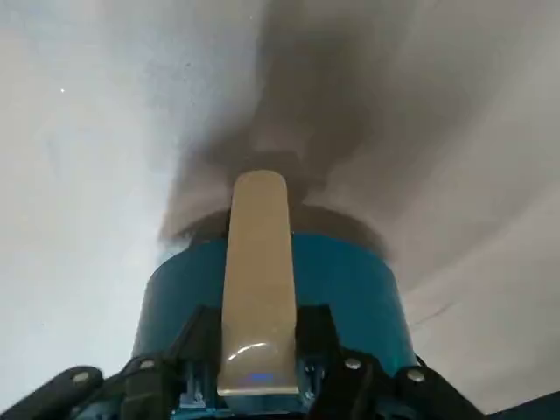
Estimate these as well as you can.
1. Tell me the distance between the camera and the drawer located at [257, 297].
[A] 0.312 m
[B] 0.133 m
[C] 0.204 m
[B]
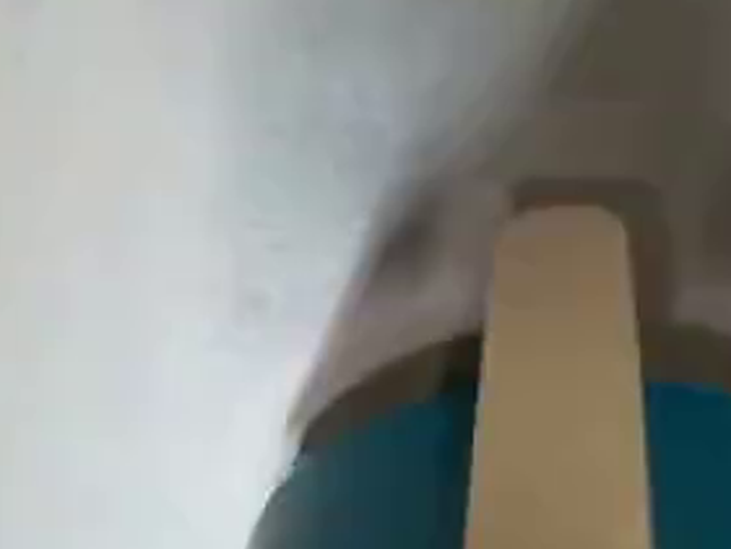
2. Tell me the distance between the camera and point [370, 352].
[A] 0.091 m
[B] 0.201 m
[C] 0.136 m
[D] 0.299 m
[D]
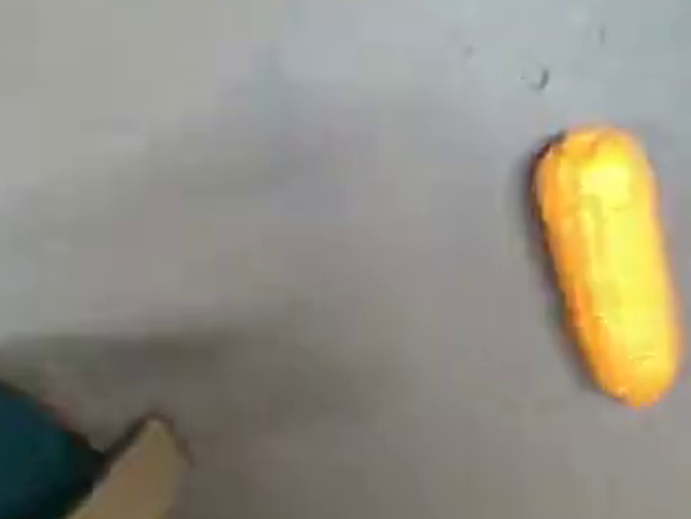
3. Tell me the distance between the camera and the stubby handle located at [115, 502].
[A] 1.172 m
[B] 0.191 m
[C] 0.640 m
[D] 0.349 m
[D]
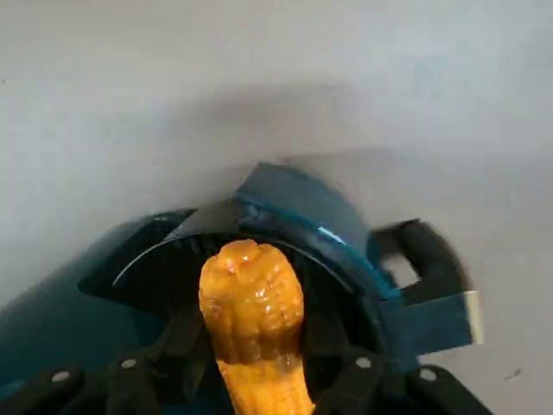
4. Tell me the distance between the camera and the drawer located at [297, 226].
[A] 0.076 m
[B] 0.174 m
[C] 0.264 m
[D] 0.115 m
[B]
